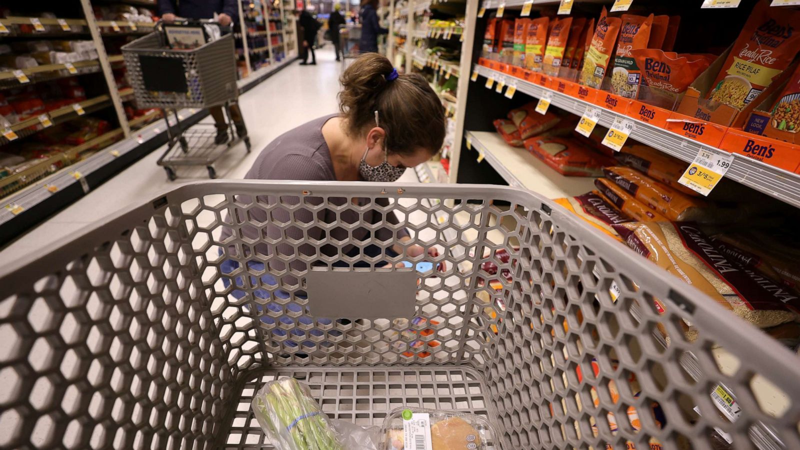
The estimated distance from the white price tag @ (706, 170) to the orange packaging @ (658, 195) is 224 millimetres.
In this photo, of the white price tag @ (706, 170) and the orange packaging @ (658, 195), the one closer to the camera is the white price tag.
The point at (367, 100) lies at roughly 918 millimetres from the camera.
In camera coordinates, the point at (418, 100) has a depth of 894 millimetres.
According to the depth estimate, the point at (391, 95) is 901 millimetres from the camera.
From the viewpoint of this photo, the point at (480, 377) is 824 millimetres away.
